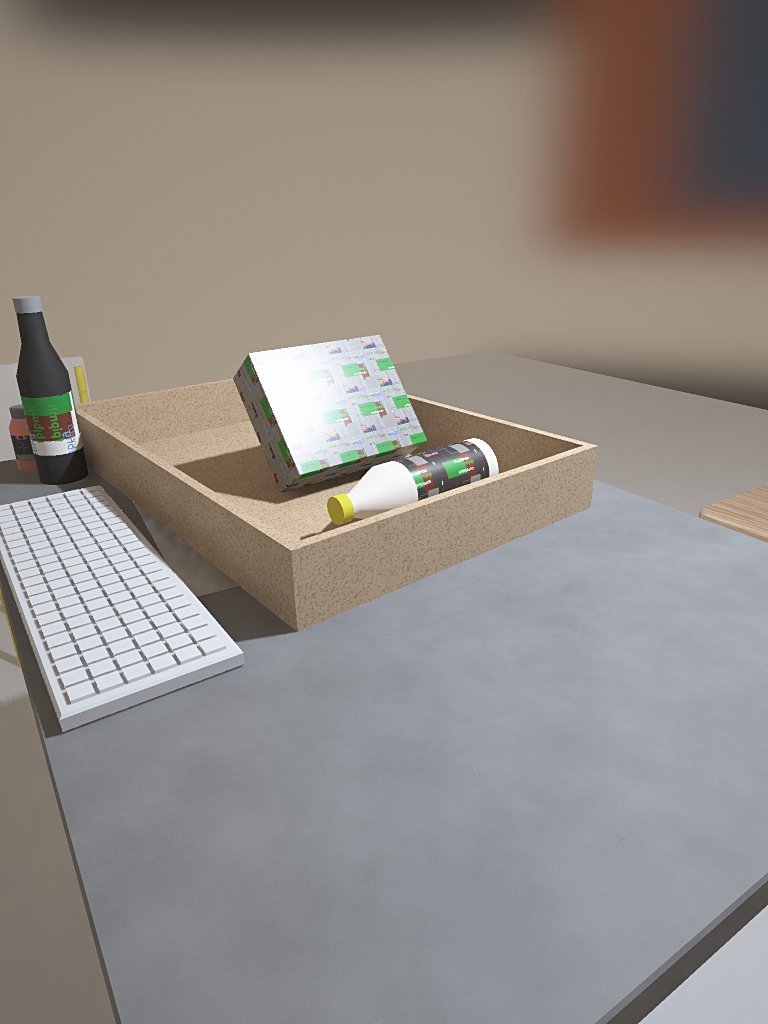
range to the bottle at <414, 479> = 28.5 inches.
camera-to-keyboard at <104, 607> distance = 22.5 inches.
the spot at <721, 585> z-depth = 24.5 inches.
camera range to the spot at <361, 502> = 27.7 inches.
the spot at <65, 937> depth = 51.6 inches.
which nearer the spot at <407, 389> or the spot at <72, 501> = The spot at <72, 501>.
